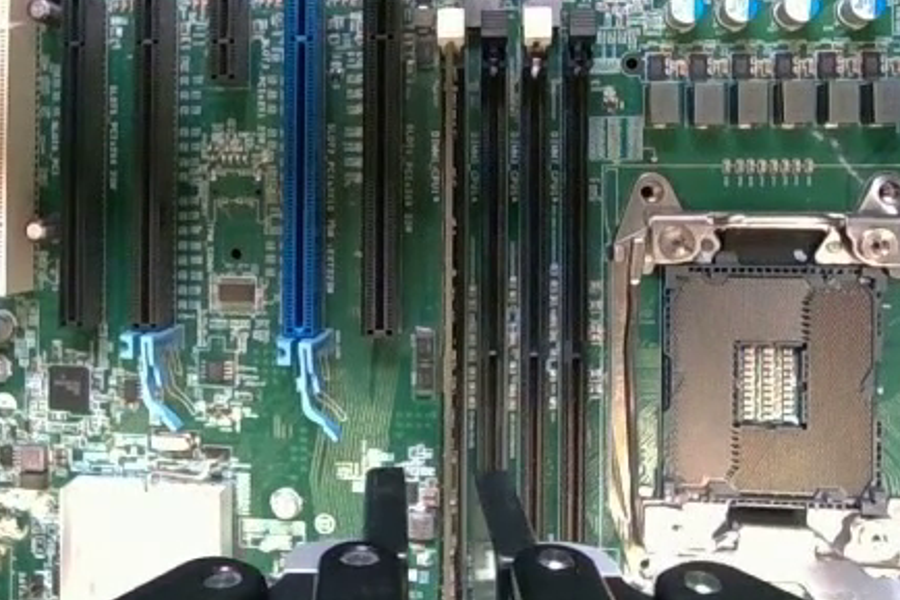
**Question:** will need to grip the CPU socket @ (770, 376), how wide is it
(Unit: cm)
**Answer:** 4.8 cm.

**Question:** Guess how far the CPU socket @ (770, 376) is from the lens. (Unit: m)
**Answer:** 0.201 m.

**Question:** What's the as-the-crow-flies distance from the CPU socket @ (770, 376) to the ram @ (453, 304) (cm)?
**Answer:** 8.0 cm.

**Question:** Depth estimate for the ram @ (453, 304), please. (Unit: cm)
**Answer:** 20.9 cm.

